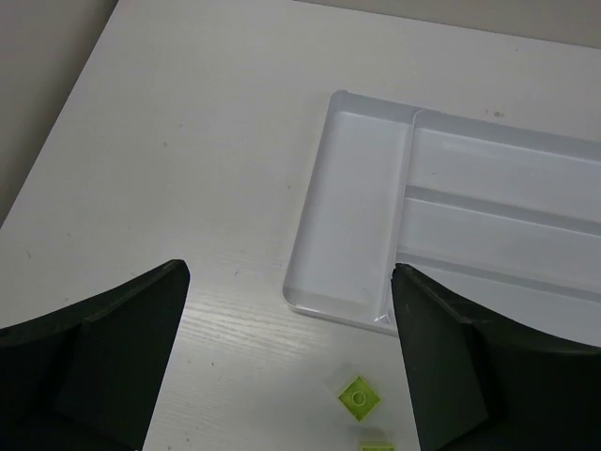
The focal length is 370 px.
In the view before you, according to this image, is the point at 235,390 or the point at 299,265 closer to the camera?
the point at 235,390

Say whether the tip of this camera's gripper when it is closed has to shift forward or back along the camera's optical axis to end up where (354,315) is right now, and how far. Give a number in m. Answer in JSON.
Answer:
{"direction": "forward", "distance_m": 0.247}

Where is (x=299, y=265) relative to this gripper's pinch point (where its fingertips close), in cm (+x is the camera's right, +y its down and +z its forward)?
(0.4, 2.4, 26.5)

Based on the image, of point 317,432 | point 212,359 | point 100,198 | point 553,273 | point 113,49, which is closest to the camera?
point 317,432

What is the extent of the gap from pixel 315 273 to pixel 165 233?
18.1cm

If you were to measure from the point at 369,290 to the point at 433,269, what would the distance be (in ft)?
0.251

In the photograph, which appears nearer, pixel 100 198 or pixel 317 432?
pixel 317 432

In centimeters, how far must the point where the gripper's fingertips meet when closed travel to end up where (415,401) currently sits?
6.6

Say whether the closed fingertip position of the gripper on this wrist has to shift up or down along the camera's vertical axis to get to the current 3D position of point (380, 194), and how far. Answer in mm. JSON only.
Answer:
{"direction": "up", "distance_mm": 57}

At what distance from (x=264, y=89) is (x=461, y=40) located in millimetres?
294

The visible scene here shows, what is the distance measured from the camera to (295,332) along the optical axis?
1.286 ft

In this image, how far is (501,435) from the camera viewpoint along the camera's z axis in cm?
7.1

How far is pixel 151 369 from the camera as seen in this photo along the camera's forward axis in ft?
0.375

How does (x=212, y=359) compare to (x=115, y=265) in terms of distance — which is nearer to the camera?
(x=212, y=359)

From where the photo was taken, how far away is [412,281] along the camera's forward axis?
12.1 cm

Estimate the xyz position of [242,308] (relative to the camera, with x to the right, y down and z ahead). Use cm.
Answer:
(-6.3, 8.7, 40.1)

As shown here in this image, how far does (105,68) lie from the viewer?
0.510 meters

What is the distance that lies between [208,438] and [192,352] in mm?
83

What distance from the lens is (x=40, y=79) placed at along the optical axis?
1.547ft

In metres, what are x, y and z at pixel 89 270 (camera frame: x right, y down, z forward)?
(-0.239, 0.047, 0.415)

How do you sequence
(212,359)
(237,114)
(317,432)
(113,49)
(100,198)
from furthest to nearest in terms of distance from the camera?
1. (113,49)
2. (237,114)
3. (100,198)
4. (212,359)
5. (317,432)

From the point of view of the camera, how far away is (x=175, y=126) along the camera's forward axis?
47.8 cm

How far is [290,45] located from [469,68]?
0.251 m

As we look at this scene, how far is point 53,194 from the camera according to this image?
44.6 cm

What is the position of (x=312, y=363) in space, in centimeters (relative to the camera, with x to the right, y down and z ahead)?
(1.2, 13.9, 38.2)

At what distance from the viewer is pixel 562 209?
0.434 metres

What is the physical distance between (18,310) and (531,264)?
0.572 metres
